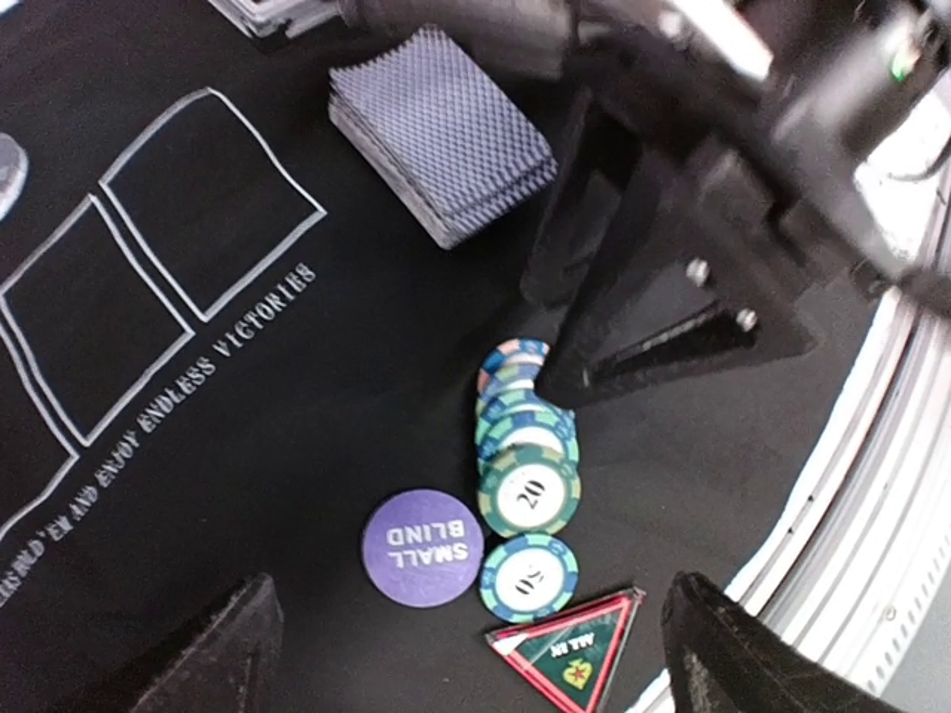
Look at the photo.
I need to line up with the poker chip at <529, 572>. How far sideways, in centimeters?
right: 2.2
Is the poker chip at <529, 572> beyond where the jaws end up after a 8.6 centimetres advance along their pointing direction?
no
